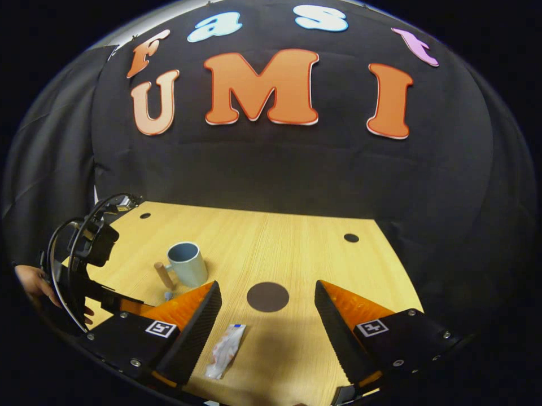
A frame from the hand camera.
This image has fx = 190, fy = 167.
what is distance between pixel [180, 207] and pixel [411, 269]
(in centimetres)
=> around 94.9 centimetres
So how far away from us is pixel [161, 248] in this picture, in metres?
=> around 0.432 metres
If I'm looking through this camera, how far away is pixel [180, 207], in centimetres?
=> around 67.5 centimetres
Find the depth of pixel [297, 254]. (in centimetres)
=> around 41.8 centimetres
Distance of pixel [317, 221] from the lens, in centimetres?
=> around 56.8 centimetres
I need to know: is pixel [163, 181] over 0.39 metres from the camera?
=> yep
